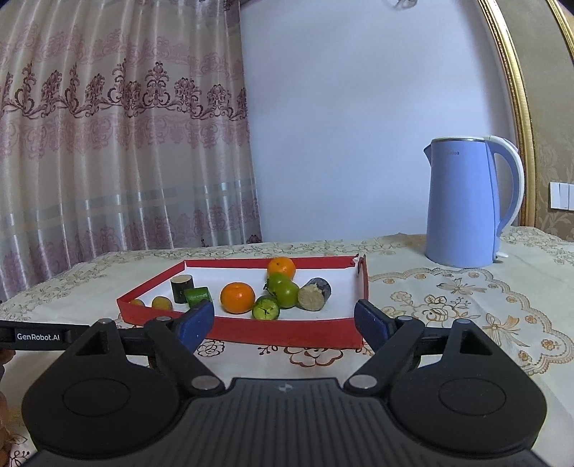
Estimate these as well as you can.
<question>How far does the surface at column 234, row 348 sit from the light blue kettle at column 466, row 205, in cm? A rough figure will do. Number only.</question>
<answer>42</answer>
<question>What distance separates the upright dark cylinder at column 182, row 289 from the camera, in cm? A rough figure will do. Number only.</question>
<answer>36</answer>
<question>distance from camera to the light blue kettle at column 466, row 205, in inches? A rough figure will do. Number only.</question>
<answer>15</answer>
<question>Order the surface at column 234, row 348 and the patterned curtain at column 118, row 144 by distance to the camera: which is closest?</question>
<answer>surface at column 234, row 348</answer>
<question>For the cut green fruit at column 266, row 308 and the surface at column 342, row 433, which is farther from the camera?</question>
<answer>cut green fruit at column 266, row 308</answer>
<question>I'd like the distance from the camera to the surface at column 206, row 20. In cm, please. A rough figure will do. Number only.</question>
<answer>104</answer>
